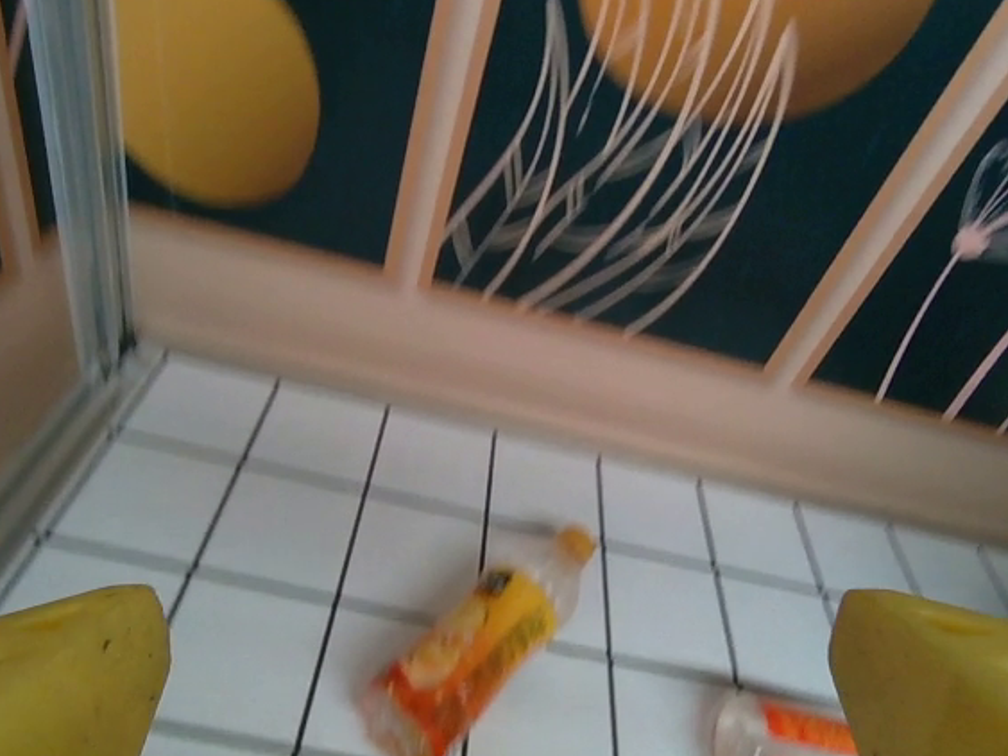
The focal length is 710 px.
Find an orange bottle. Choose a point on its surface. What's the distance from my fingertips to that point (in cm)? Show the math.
Where the fingertips would meet: pixel (499, 622), depth ≈ 9.4 cm
Orange bottle: pixel (471, 652), depth ≈ 42.0 cm
Forward = object depth - fingertip depth = 42.0 - 9.4 = 32.6 cm
Right of the fingertips ≈ -1.2 cm
Down from the fingertips ≈ 13.7 cm
Total distance = √(forward² + right² + down²) = √(32.6² + (-1.2)² + 13.7²) = 35.4 cm
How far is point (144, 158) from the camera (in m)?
0.555
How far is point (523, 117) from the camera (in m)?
0.514
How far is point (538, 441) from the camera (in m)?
0.658
